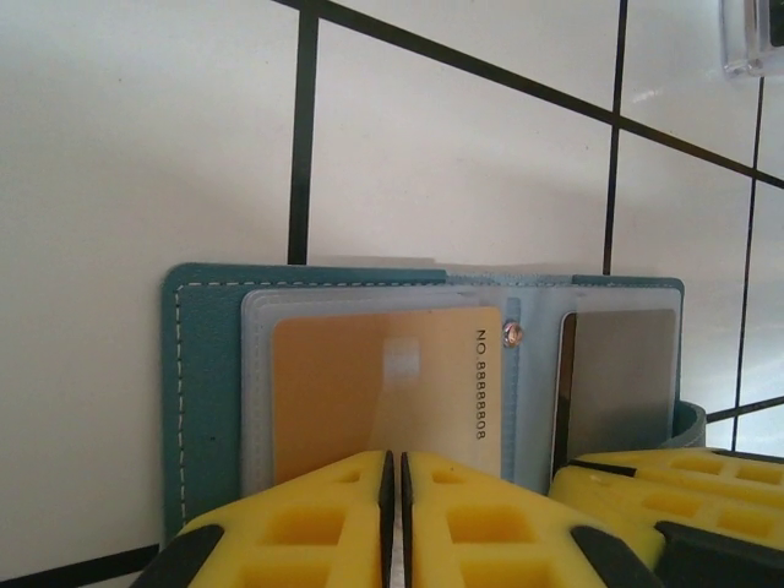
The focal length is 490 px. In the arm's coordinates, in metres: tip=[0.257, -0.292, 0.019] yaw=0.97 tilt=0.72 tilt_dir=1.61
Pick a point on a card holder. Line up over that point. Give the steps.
Card holder: at (202, 406)
Going straight down, the gripper lands at: (364, 454)
Offset right in the image: about -0.034 m
Offset up in the image: about 0.016 m
Image right, in the arm's axes = (cos(yaw), sin(yaw)) = (cos(0.97), sin(0.97)) = (0.565, 0.825)
Image up, in the arm's axes = (-sin(yaw), cos(yaw)) = (-0.825, 0.565)
Move = offset right * image right + offset up * image up = -0.034 * (0.565, 0.825) + 0.016 * (-0.825, 0.565) = (-0.032, -0.019) m
Target = tip + move = (0.257, -0.292) + (-0.032, -0.019) = (0.225, -0.311) m
Length of the move = sqrt((-0.032)^2 + (-0.019)^2) = 0.037 m
Lined up before the move (within 0.02 m)? 0.037 >= 0.02, so no
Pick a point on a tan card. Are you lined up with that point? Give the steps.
Tan card: at (369, 392)
Going straight down, the gripper lands at: (364, 454)
Offset right in the image: about -0.004 m
Offset up in the image: about 0.016 m
Image right, in the arm's axes = (cos(yaw), sin(yaw)) = (cos(0.97), sin(0.97)) = (0.565, 0.825)
Image up, in the arm's axes = (-sin(yaw), cos(yaw)) = (-0.825, 0.565)
Move = offset right * image right + offset up * image up = -0.004 * (0.565, 0.825) + 0.016 * (-0.825, 0.565) = (-0.015, 0.006) m
Target = tip + move = (0.257, -0.292) + (-0.015, 0.006) = (0.242, -0.286) m
Length of the move = sqrt((-0.015)^2 + 0.006^2) = 0.016 m
Lined up (within 0.02 m)? 0.016 < 0.02, so yes
